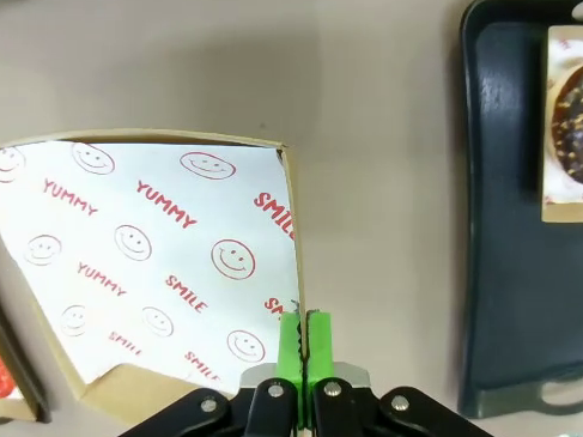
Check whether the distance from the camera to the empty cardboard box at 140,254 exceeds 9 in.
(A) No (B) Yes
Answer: (A)
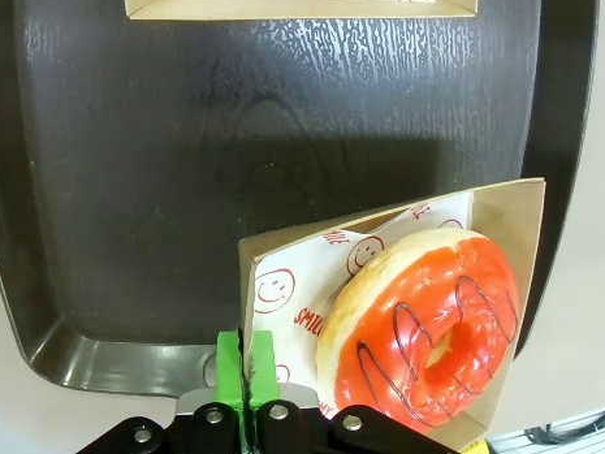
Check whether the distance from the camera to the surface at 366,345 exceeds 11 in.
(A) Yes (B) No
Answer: (B)
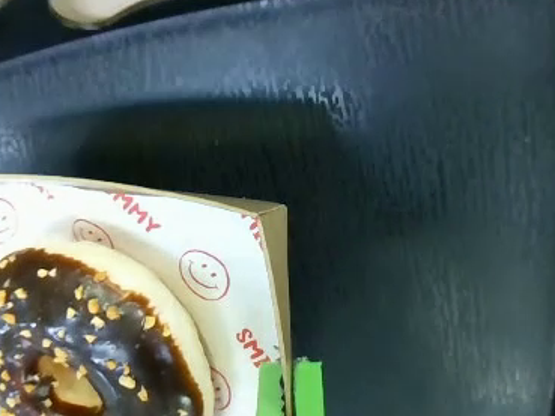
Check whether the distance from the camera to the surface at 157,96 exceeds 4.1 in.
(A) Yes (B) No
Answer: (A)
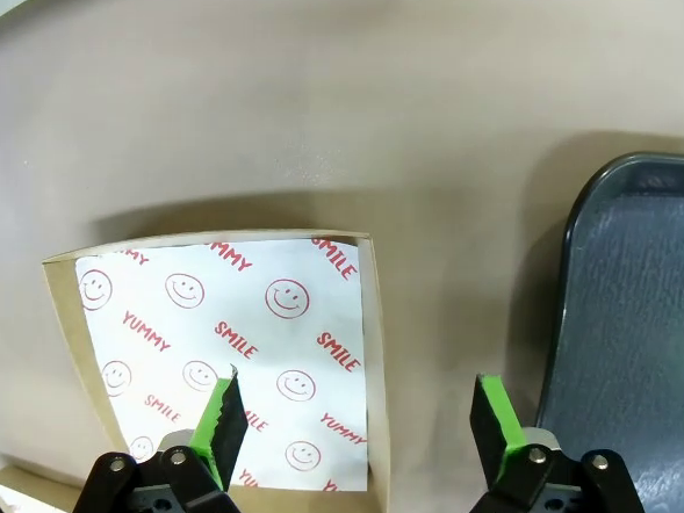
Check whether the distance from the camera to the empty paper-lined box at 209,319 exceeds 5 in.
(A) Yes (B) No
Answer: (A)
